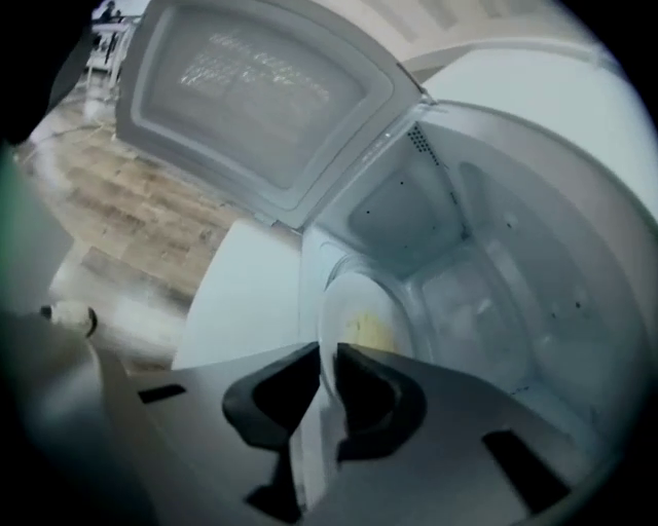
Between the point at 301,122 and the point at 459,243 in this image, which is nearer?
the point at 301,122

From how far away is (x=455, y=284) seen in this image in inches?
10.16

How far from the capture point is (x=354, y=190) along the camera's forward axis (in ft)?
0.57

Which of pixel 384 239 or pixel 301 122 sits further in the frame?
pixel 384 239

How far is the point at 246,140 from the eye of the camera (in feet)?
0.44

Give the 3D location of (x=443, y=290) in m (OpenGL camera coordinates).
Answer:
(0.227, -0.054, -0.274)

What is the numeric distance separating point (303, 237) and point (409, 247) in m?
0.20

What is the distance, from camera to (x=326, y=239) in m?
0.21

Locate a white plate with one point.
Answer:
(355,303)

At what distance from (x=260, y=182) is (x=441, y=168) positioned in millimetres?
221

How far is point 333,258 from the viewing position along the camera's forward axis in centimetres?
19.7

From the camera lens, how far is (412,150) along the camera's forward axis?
13.5cm

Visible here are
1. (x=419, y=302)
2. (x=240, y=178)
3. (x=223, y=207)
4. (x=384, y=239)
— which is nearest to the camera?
(x=240, y=178)

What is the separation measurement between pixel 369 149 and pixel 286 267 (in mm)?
170

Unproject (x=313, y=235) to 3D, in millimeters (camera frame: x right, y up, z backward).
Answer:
(-24, 37, -204)

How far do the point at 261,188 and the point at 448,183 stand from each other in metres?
0.24

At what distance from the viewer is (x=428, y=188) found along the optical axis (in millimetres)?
180

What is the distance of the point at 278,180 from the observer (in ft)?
0.56
